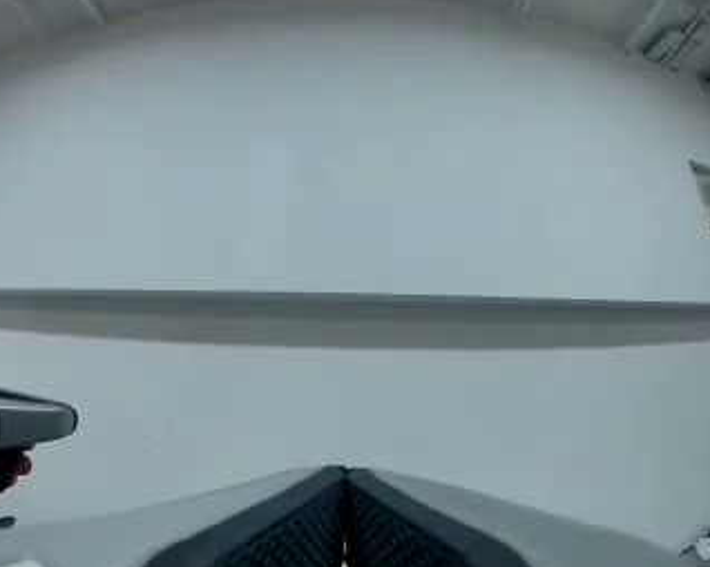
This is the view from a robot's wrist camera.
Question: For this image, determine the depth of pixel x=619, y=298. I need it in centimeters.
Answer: The camera is 102.9 centimeters from pixel x=619, y=298.

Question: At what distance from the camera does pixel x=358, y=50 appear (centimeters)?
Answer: Pixel x=358, y=50 sits about 130.9 centimeters away.

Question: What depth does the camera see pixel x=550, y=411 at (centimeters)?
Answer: About 106.7 centimeters from the camera.

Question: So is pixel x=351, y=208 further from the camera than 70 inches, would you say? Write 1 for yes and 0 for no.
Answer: 0

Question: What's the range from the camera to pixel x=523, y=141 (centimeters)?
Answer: I'd estimate 119.1 centimeters.

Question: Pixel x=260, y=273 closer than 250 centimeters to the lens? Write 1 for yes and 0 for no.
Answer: 1

